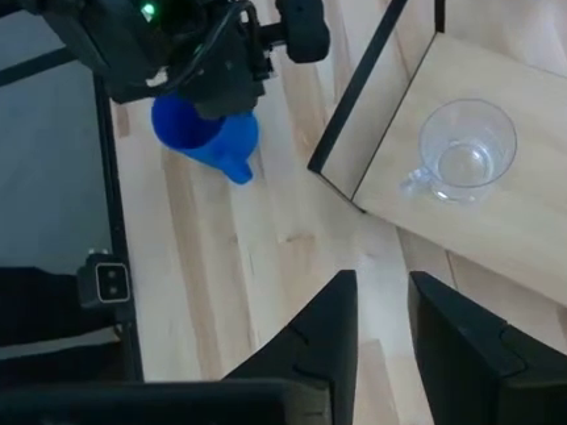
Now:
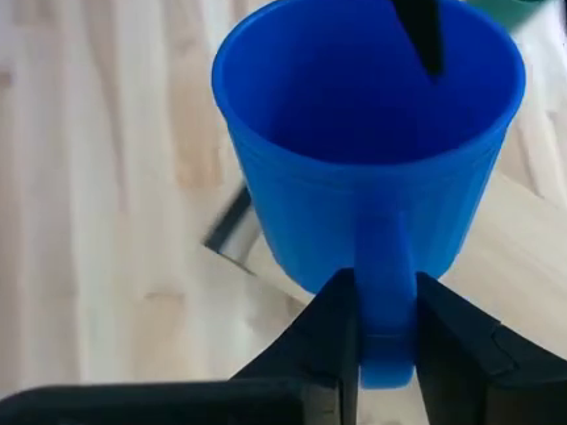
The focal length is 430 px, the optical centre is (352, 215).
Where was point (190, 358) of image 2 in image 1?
hidden
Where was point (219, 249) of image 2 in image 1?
[319, 170]
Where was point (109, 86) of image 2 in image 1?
hidden
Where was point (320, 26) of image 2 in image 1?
moved
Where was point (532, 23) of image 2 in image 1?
out of view
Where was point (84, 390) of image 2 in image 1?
on the gripper
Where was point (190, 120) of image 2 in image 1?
[301, 96]
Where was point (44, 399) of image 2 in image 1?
on the gripper
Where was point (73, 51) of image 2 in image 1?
hidden
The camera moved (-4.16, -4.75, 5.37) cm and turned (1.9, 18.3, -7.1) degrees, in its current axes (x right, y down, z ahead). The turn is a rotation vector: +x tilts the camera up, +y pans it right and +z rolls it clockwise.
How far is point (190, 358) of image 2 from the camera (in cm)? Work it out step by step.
Same point in image 1: hidden, so can't triangulate
Depth by eye ≈ 36.9 cm
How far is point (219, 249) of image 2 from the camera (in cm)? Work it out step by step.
Same point in image 1: (319, 170)
Lens distortion: small
Without the rotation = (319, 170) rotated by (-1.9, -18.3, 7.1) degrees = (179, 169)
Shift in y = 169 - 249 = -80 px
Pixels from centre = 169 - 215 = -46 px
Depth = (focal length * move down - pixels from centre * move ahead) / shift = (430 * (-4.75) - (-46) * 5.37) / (-80) = (-2042.5 - (-247.02)) / (-80) = -1795.48 / (-80) = 22.4 cm
